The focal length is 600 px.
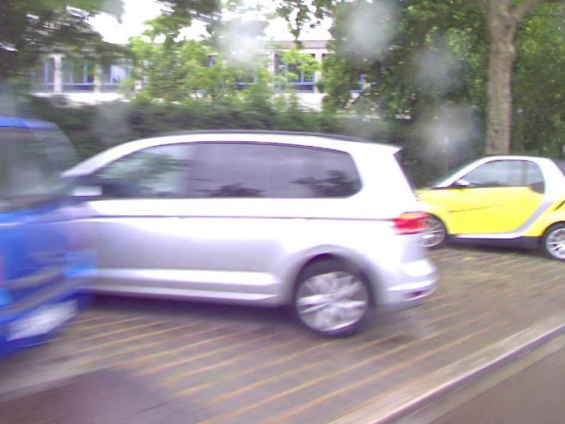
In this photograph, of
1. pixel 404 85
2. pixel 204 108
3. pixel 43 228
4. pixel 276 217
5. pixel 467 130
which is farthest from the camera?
pixel 467 130

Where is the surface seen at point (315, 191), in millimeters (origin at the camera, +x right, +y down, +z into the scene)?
(255, -167, 5124)

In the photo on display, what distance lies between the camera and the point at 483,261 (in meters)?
9.14

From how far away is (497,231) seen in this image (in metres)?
9.98

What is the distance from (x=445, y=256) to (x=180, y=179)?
5.35 metres

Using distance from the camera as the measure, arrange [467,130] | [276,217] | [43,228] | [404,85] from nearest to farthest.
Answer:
[43,228]
[276,217]
[404,85]
[467,130]

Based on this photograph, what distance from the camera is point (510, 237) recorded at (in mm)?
9931

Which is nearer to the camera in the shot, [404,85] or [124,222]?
[124,222]

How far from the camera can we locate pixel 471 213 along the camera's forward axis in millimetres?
10019

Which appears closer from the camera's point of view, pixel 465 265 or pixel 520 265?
pixel 465 265

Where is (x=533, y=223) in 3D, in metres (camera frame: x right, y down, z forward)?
(3.66, 0.12, 9.85)

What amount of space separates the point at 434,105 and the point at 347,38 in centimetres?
387

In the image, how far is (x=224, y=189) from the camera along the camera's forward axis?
16.7 feet

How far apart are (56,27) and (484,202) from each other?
734 centimetres

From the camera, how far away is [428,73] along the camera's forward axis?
19.1 m

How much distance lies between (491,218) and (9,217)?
8.91m

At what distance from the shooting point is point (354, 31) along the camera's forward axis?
21.3 metres

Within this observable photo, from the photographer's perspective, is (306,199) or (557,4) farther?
(557,4)

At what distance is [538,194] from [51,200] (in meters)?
8.14

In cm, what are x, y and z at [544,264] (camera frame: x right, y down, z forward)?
(366, 69, 951)

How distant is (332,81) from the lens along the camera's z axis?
19.9 m

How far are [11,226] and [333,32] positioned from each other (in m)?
17.6

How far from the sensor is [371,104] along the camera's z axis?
1980 centimetres
